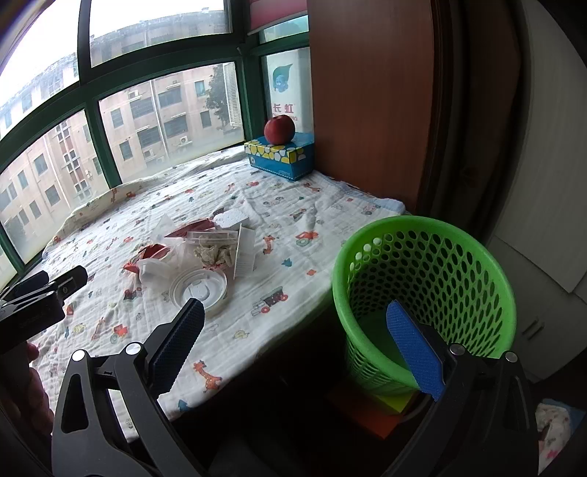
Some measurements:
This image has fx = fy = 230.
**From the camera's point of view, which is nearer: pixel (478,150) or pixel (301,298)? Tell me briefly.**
Going with pixel (301,298).

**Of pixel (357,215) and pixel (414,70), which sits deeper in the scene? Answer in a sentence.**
Pixel (357,215), it's more distant.

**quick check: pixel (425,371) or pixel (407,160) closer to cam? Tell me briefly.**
Closer: pixel (425,371)

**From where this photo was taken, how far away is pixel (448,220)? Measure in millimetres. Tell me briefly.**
About 664 mm from the camera.

